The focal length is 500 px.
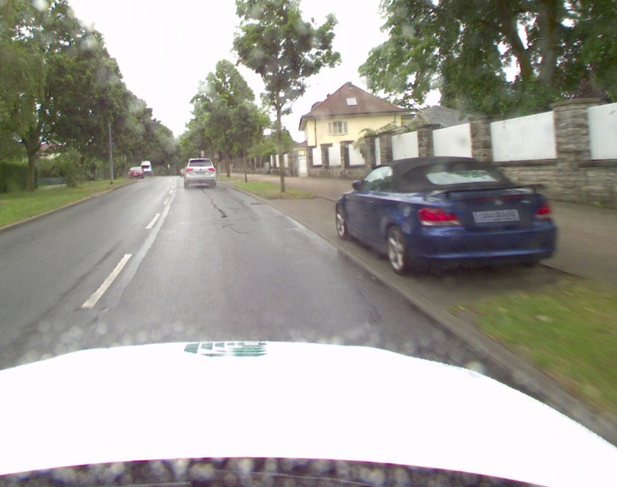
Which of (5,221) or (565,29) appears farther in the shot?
(565,29)

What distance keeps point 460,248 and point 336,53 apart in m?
14.7

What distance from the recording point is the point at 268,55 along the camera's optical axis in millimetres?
17638

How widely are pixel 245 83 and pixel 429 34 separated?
2076 cm

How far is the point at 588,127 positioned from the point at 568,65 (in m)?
16.8

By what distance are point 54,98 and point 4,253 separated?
23.1 metres

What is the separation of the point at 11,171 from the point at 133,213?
26.1m

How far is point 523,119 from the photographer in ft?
43.3

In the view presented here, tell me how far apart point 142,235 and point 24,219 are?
4.14 meters

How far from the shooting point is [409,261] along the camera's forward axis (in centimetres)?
641

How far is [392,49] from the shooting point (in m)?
22.3

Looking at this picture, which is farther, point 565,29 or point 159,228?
point 565,29

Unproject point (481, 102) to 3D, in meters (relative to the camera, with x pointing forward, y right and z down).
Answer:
(22.77, 7.33, -6.09)

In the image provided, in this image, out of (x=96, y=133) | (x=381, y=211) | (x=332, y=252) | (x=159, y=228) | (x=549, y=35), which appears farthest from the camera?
(x=96, y=133)

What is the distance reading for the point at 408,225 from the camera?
6269 mm

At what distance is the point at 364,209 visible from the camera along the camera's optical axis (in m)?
7.70

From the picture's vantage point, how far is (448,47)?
73.9 feet

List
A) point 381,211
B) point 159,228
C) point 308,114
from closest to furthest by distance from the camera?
1. point 381,211
2. point 159,228
3. point 308,114

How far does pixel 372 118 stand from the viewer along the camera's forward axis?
59.3 metres

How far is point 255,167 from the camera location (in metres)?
58.8

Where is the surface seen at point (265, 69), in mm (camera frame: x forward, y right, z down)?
(18822, -1694, -6611)

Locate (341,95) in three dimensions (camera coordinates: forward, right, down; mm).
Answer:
(60962, 3741, -17780)
